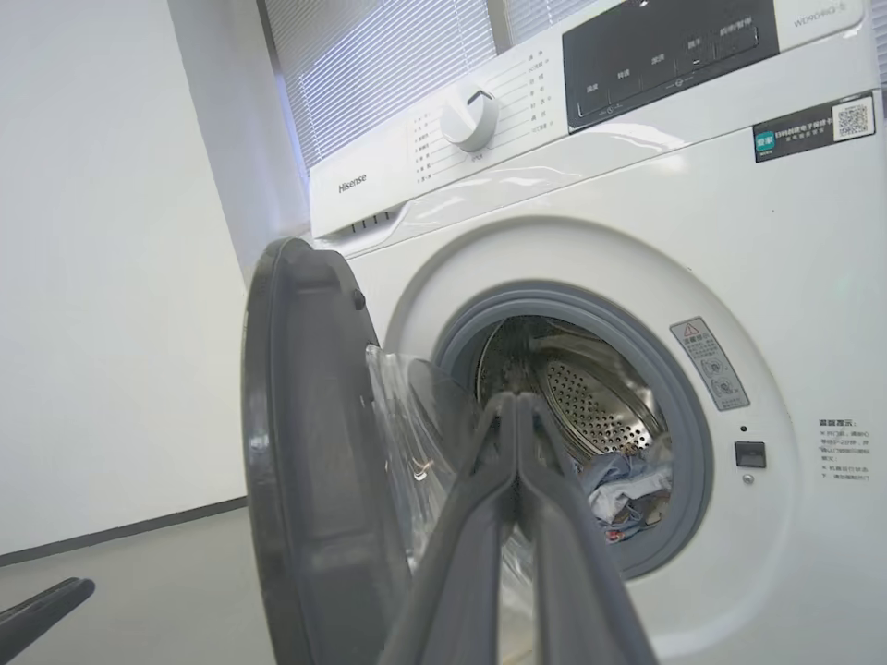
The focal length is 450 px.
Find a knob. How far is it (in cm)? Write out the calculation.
Location: (471, 107)
Edge pixels: (456, 145), (483, 91)
Size in pixels = √((483 - 456)² + (145 - 91)²) = 60 px
Actual size ≈ 5.1 cm
Depth = focal length · actual size / size in pixels = 450 · 5.1 / 60 = 38.2 cm
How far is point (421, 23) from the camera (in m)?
1.125
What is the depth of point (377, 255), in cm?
50.6
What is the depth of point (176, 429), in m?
1.390
